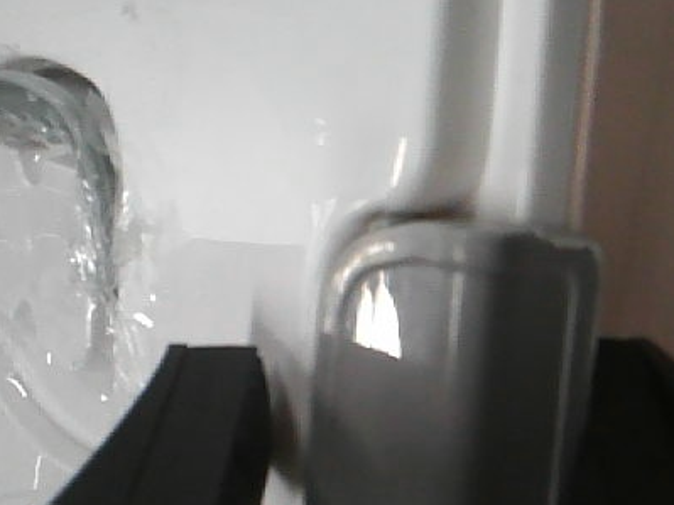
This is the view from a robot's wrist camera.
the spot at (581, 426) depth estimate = 88 mm
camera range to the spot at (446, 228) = 87 mm
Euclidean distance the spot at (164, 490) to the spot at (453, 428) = 29 mm
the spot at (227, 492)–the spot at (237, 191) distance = 53 mm
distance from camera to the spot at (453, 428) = 88 mm
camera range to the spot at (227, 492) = 82 mm
